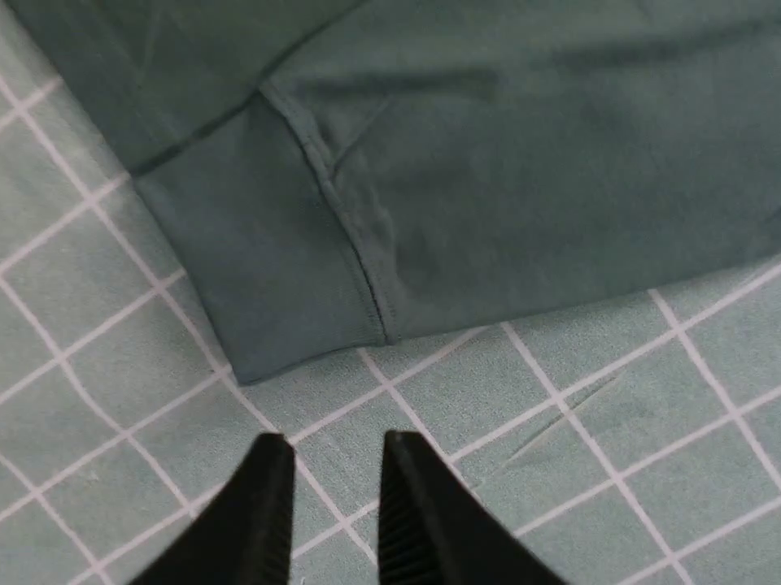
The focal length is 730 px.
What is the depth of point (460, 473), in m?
0.277
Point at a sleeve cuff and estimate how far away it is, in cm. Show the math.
Location: (270, 267)
Opposite edges: (203, 139), (318, 356)
Size in the image = sqrt((318 - 203)^2 + (356 - 139)^2) = 246 px
Physical size ≈ 8.5 cm
Depth = focal length * physical size / size in the image = 730 * 8.5 / 246 = 25.2 cm
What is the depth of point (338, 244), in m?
0.247
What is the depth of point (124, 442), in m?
0.284
